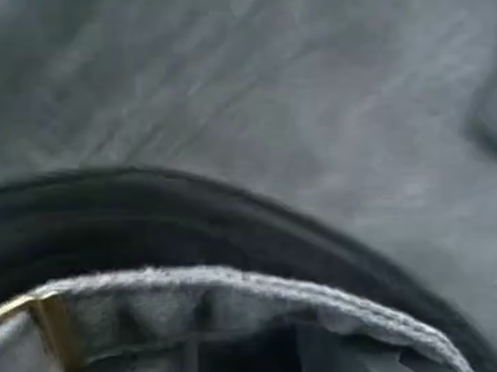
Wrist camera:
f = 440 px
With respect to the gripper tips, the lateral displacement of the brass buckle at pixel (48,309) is 3.7 centimeters to the left.
